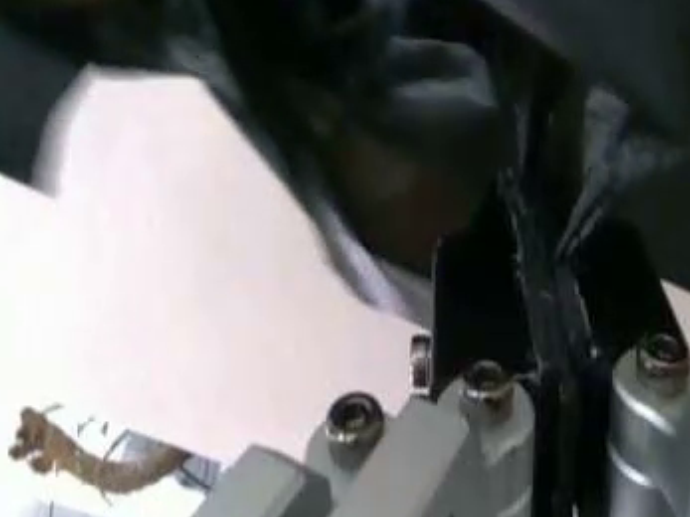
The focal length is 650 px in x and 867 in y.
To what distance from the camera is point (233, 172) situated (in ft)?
1.405

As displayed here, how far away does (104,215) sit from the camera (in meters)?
0.484

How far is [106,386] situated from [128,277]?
0.437 ft

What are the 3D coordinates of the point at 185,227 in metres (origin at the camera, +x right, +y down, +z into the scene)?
(-0.107, -0.017, 0.471)

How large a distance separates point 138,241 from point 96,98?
0.311 feet

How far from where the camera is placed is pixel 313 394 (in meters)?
0.554

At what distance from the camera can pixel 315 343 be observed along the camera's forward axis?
512 millimetres

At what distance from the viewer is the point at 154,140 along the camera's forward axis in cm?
43.0

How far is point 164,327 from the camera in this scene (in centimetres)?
54.6

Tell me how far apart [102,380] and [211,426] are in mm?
98

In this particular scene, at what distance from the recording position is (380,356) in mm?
502

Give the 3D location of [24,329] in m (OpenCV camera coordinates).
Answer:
(-0.262, 0.042, 0.592)

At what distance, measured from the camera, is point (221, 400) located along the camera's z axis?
1.943ft

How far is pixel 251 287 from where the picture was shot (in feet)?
1.613

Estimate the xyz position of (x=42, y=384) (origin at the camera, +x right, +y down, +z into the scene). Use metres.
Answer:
(-0.266, 0.083, 0.638)
